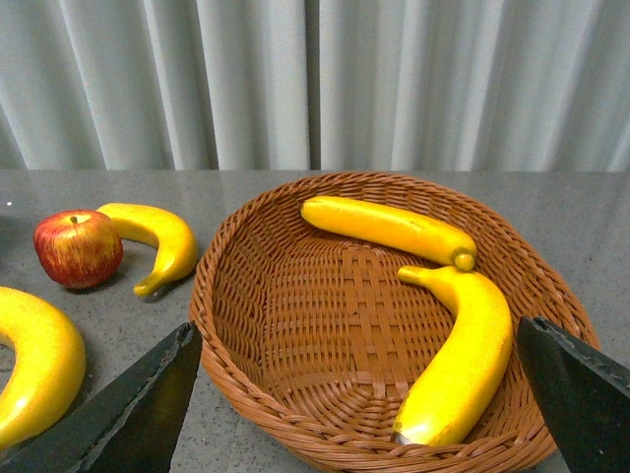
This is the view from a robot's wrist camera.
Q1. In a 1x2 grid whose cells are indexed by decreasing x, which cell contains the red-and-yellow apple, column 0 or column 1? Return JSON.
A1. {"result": "column 1"}

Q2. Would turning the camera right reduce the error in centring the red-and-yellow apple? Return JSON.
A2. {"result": "no"}

